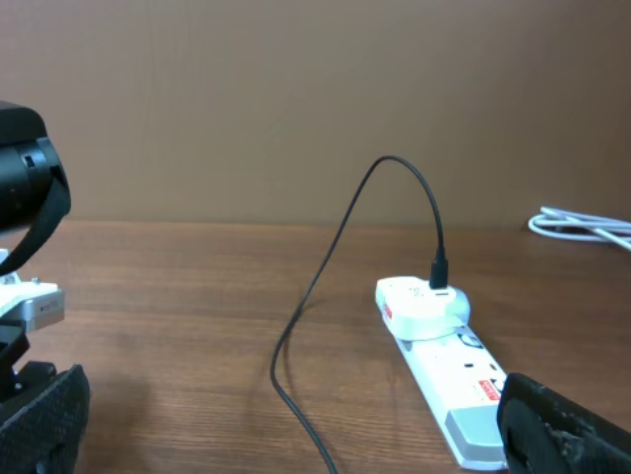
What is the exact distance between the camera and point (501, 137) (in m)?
0.591

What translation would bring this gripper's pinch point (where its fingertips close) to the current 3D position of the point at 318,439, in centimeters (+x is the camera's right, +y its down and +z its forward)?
(0.7, 10.9, 20.8)

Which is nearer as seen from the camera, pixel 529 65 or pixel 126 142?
pixel 529 65

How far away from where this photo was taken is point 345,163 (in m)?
0.608

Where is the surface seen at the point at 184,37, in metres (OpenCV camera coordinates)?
(-0.168, -0.256, 0.537)

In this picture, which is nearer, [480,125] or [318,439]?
[318,439]

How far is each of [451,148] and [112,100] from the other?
47.3cm

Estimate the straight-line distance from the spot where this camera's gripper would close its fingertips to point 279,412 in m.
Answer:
0.251

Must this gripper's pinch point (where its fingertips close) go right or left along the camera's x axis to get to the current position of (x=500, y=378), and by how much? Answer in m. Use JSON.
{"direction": "right", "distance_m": 0.146}

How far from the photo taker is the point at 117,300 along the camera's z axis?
1.476ft

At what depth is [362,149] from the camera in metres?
0.600

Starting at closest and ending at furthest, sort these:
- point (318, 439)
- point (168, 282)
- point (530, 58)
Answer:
point (318, 439) < point (168, 282) < point (530, 58)

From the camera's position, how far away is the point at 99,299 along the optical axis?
17.78 inches

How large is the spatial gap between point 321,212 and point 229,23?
0.930ft

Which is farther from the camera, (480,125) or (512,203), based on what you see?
(512,203)

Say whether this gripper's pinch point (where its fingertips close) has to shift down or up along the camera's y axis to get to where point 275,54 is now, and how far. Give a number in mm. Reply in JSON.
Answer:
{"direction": "up", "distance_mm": 269}

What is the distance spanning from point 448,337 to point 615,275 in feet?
0.975

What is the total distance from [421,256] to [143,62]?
44.4cm

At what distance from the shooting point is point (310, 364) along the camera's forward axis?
373mm

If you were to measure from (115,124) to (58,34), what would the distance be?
0.128 meters

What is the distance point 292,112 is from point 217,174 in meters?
0.141

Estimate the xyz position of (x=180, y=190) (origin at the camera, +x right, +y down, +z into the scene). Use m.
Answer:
(-0.201, -0.070, 0.628)

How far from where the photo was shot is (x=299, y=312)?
44.2cm

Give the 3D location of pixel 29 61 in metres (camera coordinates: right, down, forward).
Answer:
(-0.385, -0.236, 0.550)

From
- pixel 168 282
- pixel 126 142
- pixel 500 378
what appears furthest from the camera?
pixel 126 142

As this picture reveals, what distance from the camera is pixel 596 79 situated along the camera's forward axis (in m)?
0.556

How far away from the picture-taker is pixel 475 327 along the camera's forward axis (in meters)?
0.428
